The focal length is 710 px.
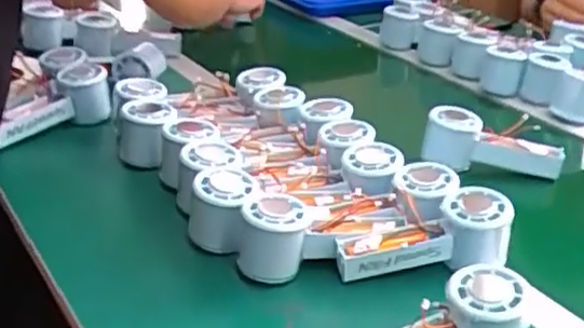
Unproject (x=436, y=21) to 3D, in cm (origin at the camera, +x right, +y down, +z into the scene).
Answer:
(22.2, -21.9, 108.1)

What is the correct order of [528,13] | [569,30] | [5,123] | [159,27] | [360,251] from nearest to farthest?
[360,251], [5,123], [569,30], [159,27], [528,13]

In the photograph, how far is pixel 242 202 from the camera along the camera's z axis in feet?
2.007

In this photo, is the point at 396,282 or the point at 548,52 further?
the point at 548,52

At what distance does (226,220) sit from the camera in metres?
0.612

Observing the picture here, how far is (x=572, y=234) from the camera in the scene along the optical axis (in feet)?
3.162

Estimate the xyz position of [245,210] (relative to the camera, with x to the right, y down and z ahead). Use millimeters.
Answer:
(-39, 39, 597)

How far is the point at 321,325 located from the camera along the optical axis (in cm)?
56.2

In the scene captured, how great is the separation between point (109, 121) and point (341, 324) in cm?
43.0

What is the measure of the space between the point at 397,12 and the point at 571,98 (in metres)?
0.318

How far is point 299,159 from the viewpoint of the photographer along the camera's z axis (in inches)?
28.33

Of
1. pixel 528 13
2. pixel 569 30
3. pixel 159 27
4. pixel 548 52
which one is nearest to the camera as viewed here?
pixel 548 52

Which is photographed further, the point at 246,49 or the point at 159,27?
the point at 246,49

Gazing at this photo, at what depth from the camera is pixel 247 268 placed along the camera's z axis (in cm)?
61.6

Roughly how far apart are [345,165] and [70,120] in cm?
38.2

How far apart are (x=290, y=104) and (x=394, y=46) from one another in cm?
41.0

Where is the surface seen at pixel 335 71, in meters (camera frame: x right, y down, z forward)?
(0.068, -0.145, 1.113)

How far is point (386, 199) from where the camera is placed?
620 millimetres

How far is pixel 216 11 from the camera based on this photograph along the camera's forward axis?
108.8cm

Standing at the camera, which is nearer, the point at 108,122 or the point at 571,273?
the point at 108,122

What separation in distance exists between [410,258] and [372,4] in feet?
2.508

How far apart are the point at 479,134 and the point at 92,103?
0.460 metres

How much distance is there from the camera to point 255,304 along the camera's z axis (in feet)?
1.963
